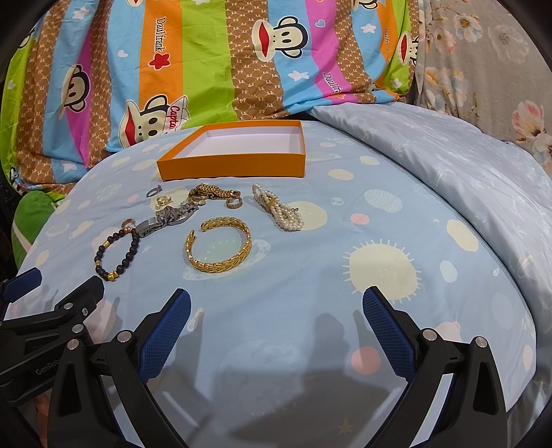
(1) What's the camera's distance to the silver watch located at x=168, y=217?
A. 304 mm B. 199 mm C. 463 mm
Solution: B. 199 mm
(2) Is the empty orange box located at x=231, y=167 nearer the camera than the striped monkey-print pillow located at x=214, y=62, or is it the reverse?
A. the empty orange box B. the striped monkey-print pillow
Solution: A. the empty orange box
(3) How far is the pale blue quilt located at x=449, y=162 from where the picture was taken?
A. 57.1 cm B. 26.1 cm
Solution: B. 26.1 cm
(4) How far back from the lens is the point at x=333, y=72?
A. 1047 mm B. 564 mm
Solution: B. 564 mm
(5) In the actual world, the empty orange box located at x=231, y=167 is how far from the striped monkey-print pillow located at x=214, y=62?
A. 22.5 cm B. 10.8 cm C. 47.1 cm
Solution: C. 47.1 cm
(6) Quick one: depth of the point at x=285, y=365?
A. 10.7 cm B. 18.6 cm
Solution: A. 10.7 cm
